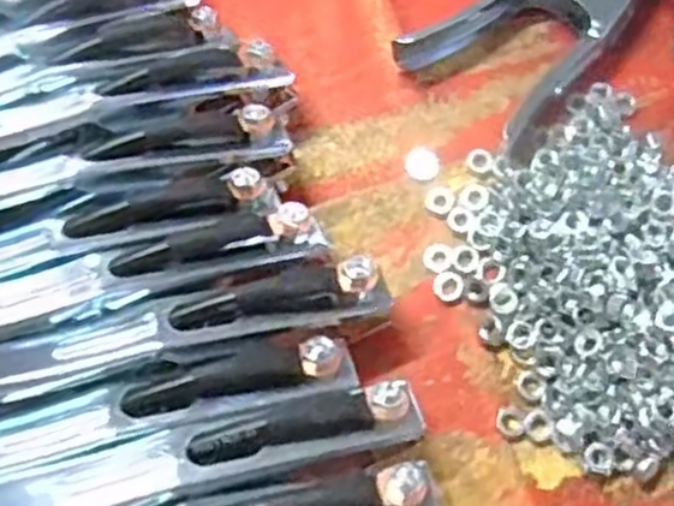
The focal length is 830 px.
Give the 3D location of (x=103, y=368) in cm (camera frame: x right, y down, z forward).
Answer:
(-8.4, 4.1, 32.4)

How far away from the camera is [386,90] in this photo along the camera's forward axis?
1.351 ft

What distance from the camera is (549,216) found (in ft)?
1.164

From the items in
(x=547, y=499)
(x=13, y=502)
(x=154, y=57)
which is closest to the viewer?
(x=13, y=502)

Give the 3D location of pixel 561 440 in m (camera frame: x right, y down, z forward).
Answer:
(0.092, 0.077, 0.341)

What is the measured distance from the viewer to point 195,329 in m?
0.329

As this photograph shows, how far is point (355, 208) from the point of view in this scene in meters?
0.394

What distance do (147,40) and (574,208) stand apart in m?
0.211

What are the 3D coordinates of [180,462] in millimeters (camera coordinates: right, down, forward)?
(-53, 71, 305)

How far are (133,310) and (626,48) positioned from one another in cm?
26.0

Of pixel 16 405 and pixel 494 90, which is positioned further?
pixel 494 90

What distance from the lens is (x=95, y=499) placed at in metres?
0.303

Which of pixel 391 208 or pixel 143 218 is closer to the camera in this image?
pixel 143 218

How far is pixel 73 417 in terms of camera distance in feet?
1.037

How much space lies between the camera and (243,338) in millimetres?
333

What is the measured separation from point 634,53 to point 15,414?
0.312 metres

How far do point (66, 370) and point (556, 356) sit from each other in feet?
0.622

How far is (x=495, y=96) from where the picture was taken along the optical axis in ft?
1.307

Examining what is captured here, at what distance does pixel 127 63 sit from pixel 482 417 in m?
0.223

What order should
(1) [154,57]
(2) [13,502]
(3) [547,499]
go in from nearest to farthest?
(2) [13,502]
(3) [547,499]
(1) [154,57]

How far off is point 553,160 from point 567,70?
0.044 metres

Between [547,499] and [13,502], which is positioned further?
[547,499]

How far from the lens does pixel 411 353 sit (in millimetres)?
365
